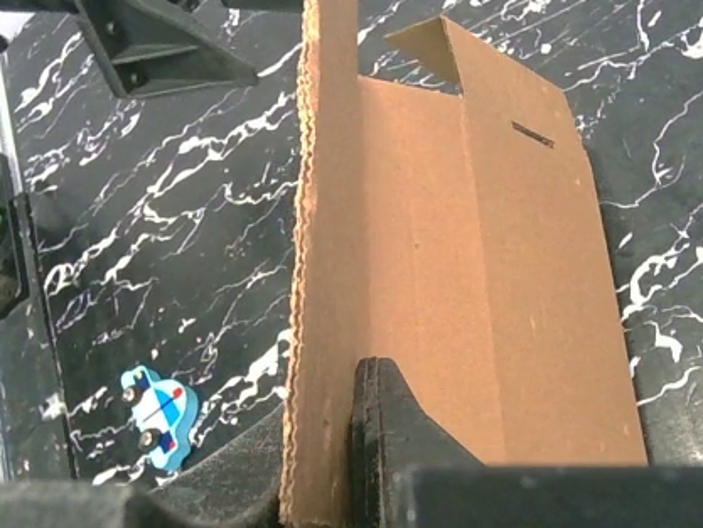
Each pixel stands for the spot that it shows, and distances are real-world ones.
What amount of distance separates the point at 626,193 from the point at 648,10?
0.119 meters

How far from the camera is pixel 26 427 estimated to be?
549mm

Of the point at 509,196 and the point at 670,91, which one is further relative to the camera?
the point at 670,91

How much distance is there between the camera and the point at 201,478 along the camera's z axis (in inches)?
3.29

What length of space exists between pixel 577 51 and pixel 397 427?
0.372m

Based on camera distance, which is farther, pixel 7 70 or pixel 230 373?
pixel 7 70

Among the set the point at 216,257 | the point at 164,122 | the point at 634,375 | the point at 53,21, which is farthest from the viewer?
the point at 53,21

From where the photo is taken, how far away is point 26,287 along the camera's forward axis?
614 mm

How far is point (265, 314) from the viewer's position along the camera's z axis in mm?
458

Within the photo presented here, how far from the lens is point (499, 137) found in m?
0.290

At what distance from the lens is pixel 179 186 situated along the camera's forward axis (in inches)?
21.76

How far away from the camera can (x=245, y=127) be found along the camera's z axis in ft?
1.760

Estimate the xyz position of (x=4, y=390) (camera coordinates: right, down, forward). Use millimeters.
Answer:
(-300, 110, 582)

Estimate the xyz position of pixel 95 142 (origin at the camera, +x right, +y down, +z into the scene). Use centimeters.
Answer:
(-23.9, -11.3, 63.9)

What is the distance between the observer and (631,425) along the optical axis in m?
0.294

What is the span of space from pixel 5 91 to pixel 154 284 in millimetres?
392

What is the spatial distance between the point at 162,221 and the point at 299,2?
215mm
